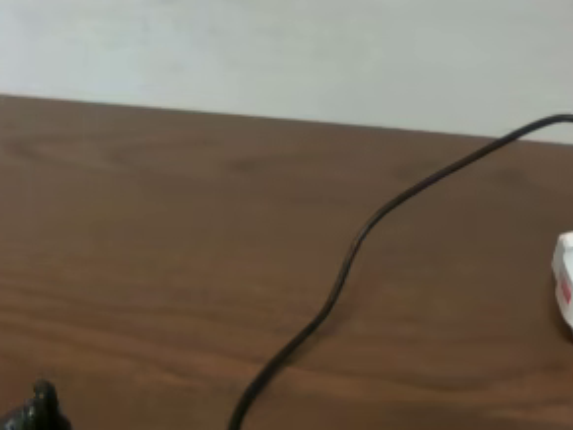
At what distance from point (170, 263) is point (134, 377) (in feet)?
0.331

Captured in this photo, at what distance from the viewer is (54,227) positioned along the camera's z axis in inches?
18.36

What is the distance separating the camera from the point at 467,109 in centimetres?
59.3

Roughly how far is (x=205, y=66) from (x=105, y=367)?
353mm

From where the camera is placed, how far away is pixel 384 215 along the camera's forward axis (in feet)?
1.517

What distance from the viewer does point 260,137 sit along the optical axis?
595 millimetres

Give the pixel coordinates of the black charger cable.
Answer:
[329,310]

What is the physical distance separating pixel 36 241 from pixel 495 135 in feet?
1.336

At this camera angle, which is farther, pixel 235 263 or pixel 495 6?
pixel 495 6

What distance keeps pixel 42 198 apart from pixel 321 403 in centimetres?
28.9

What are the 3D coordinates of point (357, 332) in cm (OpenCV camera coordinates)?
(4.1, 6.7, 36.4)

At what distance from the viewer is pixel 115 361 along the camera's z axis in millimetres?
352

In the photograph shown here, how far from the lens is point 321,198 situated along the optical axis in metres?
0.496

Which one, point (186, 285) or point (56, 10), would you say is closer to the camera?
point (186, 285)

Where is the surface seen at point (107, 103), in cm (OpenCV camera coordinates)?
(-17.4, -11.0, 66.3)

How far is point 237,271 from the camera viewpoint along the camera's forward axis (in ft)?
1.375

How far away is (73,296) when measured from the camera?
0.400 metres

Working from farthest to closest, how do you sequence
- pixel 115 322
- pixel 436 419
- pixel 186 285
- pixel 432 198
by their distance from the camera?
pixel 432 198 → pixel 186 285 → pixel 115 322 → pixel 436 419
